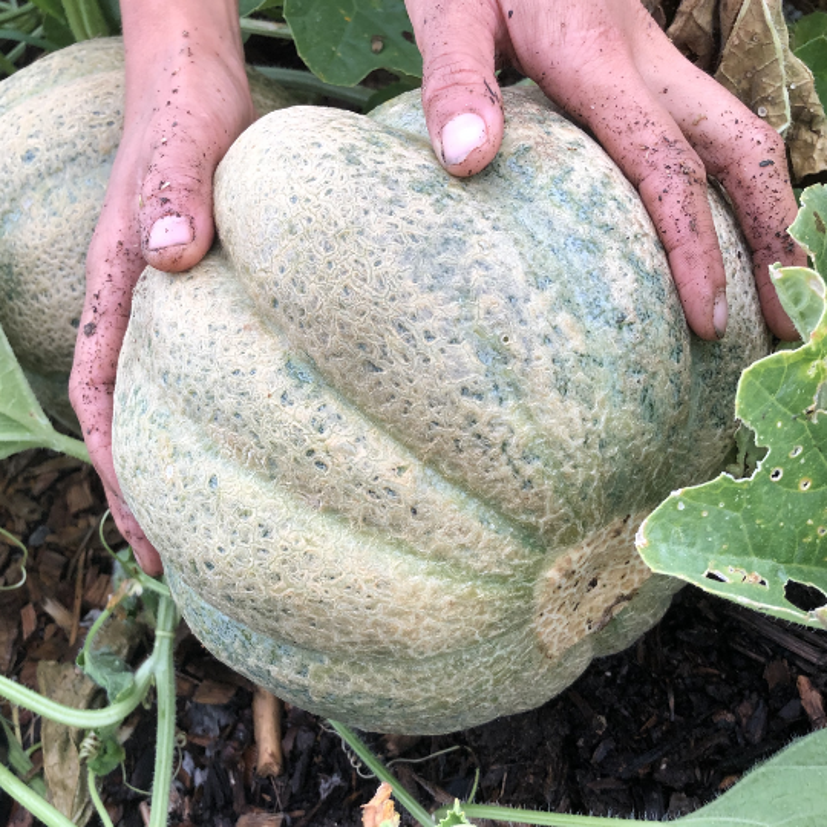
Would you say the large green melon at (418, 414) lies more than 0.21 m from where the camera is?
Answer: yes
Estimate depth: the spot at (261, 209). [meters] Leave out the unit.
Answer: 0.430
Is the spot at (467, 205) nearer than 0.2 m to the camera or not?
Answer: no
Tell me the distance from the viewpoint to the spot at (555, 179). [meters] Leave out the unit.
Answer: 0.433
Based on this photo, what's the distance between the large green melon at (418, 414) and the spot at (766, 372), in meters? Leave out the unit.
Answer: 0.102
